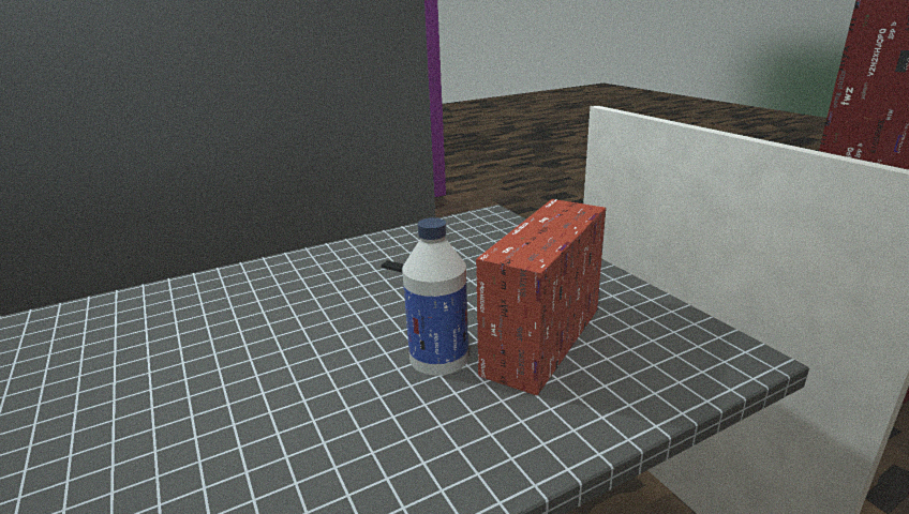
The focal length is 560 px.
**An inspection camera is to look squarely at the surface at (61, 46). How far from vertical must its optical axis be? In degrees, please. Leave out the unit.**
90

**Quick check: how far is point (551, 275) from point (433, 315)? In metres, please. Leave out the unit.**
0.133

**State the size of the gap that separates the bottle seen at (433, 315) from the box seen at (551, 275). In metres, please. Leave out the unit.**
0.024

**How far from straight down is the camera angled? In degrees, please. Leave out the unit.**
65

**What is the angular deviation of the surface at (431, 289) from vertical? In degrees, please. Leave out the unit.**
0

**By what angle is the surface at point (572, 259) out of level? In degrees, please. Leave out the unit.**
90

